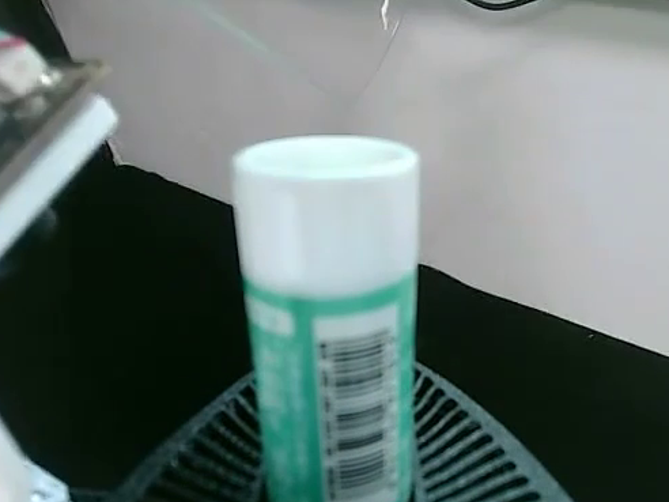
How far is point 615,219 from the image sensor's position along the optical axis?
38.5 cm

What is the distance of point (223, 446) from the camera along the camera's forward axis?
0.322 feet

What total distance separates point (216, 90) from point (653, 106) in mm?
342

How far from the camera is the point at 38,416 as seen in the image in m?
0.508

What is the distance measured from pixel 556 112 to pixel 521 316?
0.181 m

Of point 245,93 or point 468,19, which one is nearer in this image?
point 468,19

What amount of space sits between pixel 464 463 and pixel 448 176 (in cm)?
35.8

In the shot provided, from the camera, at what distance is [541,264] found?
428 millimetres

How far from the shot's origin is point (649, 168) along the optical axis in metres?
0.355

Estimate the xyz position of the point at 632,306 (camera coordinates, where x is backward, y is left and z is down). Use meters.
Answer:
(-0.407, -0.201, 0.038)

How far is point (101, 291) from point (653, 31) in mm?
517

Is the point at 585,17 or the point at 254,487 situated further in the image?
the point at 585,17

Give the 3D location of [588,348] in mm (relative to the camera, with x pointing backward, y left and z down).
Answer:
(-449, -188, 73)

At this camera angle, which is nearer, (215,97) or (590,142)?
(590,142)

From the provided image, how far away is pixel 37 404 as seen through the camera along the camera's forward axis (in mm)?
516

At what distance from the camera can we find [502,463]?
9.3cm

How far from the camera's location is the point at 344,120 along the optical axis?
18.15 inches

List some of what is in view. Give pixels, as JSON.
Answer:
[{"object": "glue stick", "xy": [329, 393]}]
